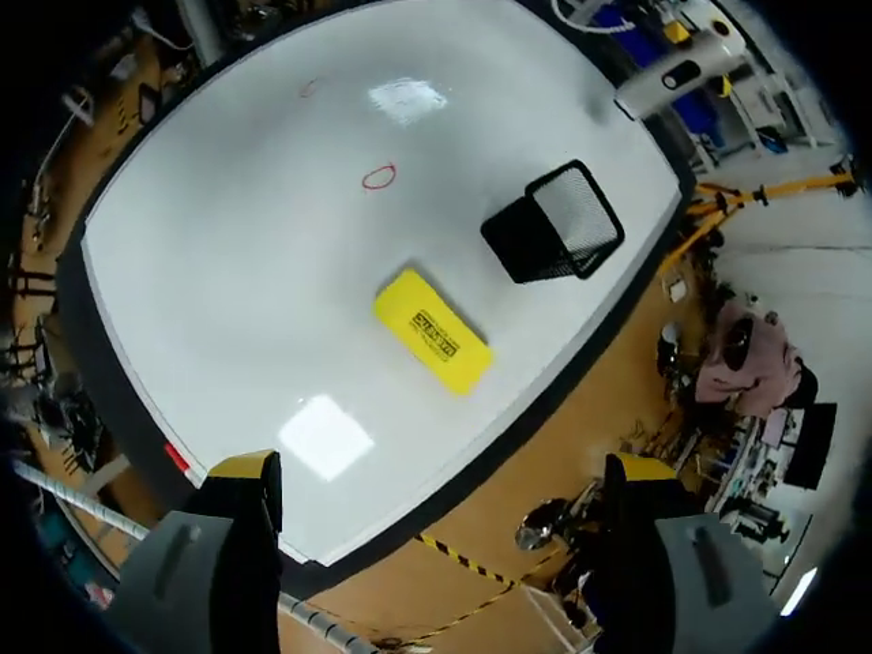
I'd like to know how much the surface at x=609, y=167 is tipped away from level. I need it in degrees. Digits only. 0
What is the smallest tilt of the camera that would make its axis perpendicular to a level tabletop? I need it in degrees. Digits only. 13
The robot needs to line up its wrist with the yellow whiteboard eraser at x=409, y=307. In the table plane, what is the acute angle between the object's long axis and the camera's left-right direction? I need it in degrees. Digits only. 46
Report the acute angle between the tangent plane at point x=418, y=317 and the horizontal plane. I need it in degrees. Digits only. 4
